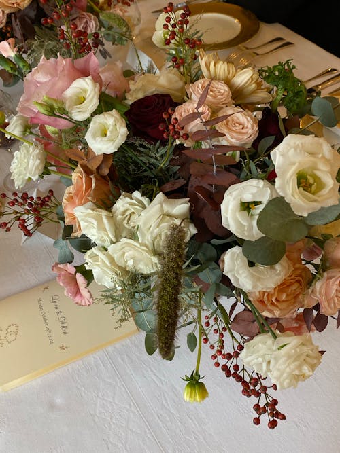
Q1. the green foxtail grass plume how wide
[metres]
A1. 0.019 meters

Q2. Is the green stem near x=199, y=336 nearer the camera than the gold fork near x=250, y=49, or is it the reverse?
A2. the green stem

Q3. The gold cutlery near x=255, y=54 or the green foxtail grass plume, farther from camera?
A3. the gold cutlery

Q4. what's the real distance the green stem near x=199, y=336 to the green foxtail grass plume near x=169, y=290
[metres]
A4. 0.127 meters

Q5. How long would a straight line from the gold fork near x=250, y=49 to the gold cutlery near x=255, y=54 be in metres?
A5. 0.021 meters

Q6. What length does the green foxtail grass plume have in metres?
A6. 0.123 meters

